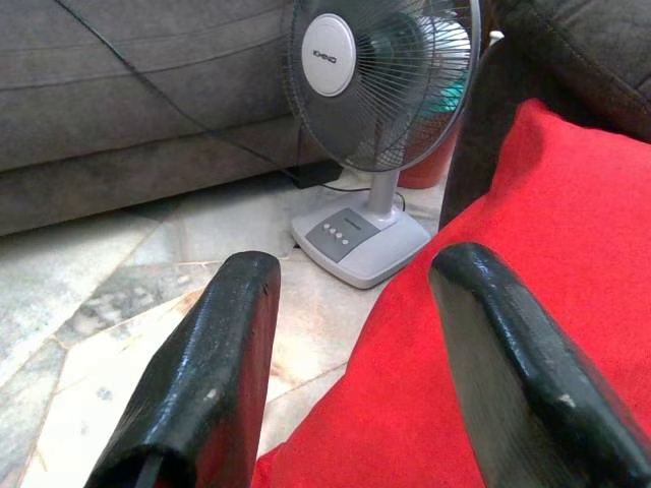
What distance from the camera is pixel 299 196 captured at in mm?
944

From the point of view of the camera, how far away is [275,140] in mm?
821

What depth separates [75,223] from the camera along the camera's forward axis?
80.7 cm

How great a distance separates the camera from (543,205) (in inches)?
12.54

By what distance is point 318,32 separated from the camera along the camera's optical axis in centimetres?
52.7

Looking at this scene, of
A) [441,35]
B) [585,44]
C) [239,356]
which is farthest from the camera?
[441,35]

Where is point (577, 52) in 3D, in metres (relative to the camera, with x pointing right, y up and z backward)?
(0.207, 0.161, -0.337)

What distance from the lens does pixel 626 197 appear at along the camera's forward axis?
29.1 cm

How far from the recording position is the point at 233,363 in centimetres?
6.0

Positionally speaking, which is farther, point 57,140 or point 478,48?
point 57,140

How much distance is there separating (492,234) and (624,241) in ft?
0.290

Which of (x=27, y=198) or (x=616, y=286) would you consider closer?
(x=616, y=286)

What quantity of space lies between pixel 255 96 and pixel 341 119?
21.5cm

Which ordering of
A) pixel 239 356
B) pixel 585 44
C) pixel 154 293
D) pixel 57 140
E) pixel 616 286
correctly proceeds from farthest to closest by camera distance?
pixel 154 293 > pixel 57 140 > pixel 585 44 > pixel 616 286 > pixel 239 356

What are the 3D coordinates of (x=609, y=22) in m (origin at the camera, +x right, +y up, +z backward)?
(0.221, 0.176, -0.320)

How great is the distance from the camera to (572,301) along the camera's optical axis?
283 mm

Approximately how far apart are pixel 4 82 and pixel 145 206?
0.366 meters

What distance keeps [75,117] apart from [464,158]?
54.1 cm

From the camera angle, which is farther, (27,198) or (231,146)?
(231,146)

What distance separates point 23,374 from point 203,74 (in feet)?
1.688

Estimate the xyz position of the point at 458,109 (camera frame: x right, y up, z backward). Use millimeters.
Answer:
(160, 169, -505)

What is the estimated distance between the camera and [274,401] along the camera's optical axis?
1.924ft

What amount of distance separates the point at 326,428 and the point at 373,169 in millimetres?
389
